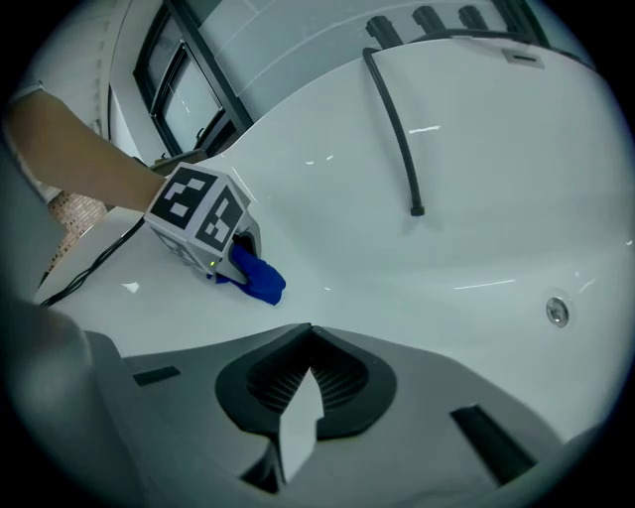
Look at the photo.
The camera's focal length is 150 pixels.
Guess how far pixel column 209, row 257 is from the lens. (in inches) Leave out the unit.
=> 5.0
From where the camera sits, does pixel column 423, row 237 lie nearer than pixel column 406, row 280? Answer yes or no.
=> Yes
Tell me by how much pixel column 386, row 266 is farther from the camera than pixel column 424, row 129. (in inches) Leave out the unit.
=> 5.8
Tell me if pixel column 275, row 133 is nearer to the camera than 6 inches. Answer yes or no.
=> No
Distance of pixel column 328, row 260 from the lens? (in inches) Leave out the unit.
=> 13.9
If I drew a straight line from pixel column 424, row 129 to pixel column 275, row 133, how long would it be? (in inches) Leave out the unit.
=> 10.7
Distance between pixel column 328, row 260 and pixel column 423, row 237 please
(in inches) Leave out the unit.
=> 8.2
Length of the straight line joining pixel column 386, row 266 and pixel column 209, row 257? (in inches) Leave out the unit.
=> 12.3
